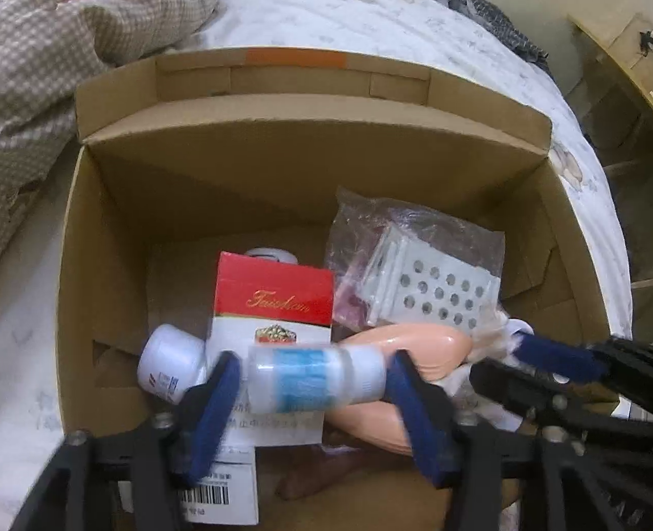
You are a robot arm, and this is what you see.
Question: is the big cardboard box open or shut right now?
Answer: open

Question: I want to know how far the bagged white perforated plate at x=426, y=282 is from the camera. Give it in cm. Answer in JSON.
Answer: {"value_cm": 17.4}

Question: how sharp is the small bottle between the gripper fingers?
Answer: It's a bit blurry, with its label text unreadable.

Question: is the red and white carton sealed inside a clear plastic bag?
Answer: no, it's not bagged

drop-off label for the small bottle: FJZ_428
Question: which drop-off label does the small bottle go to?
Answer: FJZ_428

